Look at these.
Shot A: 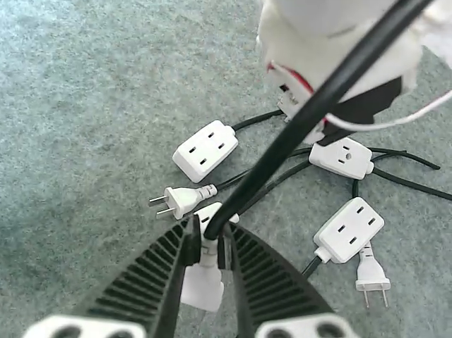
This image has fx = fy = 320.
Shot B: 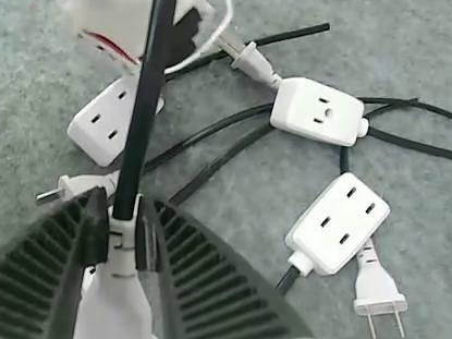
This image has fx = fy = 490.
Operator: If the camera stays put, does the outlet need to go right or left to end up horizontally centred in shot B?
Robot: right
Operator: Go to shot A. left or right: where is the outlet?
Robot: right
